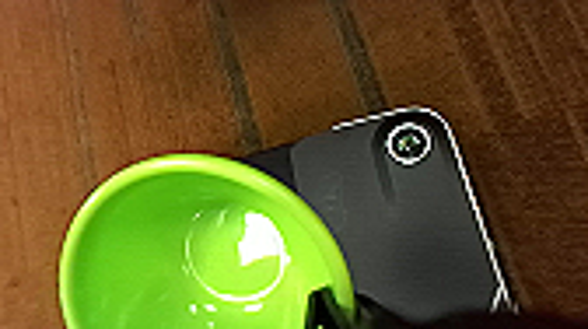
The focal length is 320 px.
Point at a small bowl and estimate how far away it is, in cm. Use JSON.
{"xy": [201, 253], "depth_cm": 18.3}
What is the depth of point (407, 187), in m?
0.423
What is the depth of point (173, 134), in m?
0.947
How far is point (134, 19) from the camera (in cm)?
104.8
